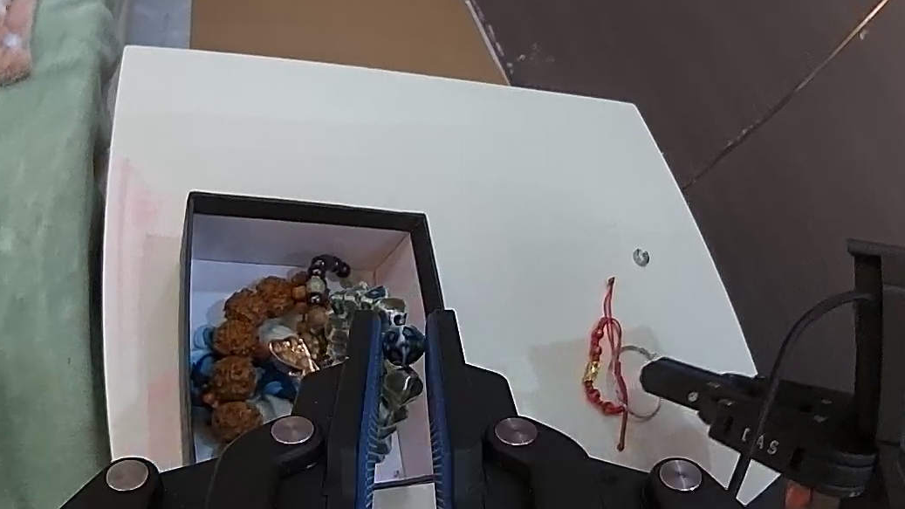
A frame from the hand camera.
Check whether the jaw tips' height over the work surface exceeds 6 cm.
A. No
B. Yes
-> B. Yes
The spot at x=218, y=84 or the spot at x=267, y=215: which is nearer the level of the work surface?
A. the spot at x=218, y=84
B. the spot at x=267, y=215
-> A. the spot at x=218, y=84
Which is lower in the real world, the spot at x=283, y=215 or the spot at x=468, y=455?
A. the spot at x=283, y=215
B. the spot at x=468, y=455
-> A. the spot at x=283, y=215
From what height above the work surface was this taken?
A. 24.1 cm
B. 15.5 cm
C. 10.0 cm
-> A. 24.1 cm
